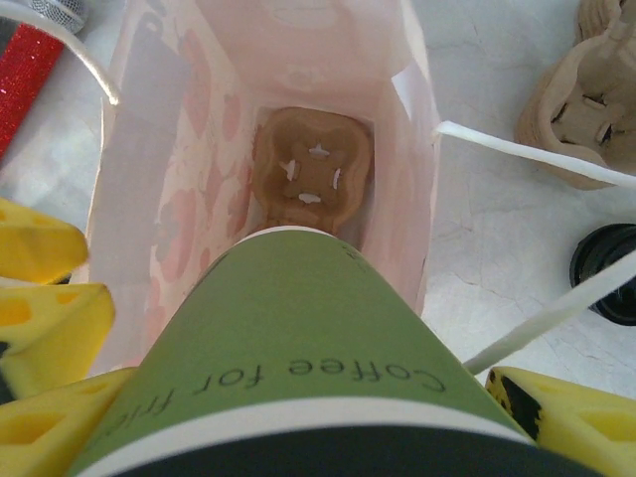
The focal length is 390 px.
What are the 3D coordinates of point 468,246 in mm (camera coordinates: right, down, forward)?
(157, 7, 395)

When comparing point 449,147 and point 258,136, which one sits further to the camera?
point 449,147

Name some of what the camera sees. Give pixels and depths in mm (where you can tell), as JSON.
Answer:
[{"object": "takeout coffee", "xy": [298, 337], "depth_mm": 65}, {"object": "brown cup carrier", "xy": [314, 175], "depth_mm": 402}, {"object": "pink-lined paper bag", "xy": [170, 190]}, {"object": "loose black lid", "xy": [594, 254], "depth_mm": 347}]

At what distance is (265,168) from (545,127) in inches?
9.37

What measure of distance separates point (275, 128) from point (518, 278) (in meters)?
0.282

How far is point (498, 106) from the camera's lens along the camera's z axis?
391 mm

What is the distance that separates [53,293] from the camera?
0.349 ft

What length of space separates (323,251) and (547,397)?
0.059 m

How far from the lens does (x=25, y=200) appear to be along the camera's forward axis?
1.399 ft

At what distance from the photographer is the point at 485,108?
39.2 centimetres

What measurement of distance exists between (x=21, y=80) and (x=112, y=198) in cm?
34.6

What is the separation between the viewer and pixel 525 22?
1.271ft

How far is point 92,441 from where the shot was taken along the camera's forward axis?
0.197 feet

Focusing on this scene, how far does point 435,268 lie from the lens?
1.304 ft

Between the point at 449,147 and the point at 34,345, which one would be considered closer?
the point at 34,345

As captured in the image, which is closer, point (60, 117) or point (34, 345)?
point (34, 345)

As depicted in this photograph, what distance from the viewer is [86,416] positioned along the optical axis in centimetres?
6.8

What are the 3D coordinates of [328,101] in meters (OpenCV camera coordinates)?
(0.013, -0.119, 0.336)
